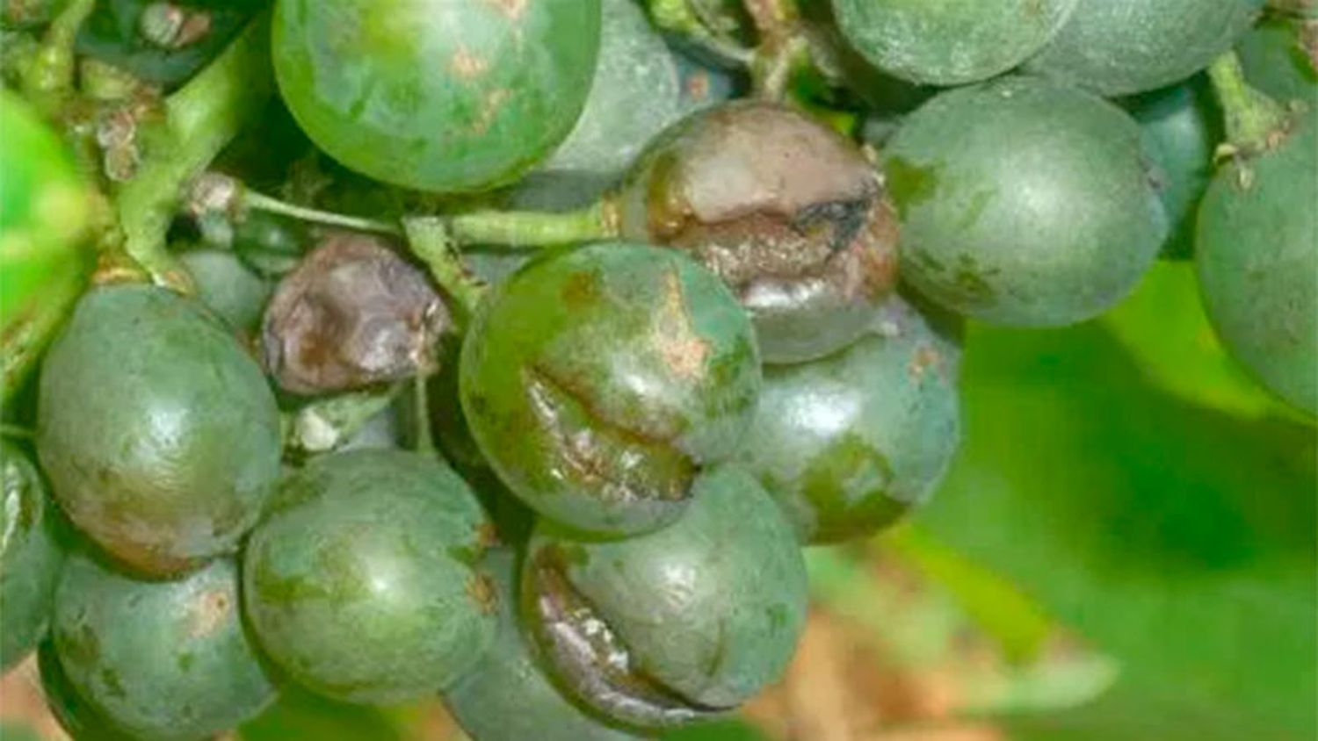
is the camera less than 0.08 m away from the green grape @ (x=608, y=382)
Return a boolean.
False
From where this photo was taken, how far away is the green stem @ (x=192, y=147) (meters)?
0.195
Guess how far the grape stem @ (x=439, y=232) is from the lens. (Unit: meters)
0.194
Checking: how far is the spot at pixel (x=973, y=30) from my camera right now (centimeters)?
19.5
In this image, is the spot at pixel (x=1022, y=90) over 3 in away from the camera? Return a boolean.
True
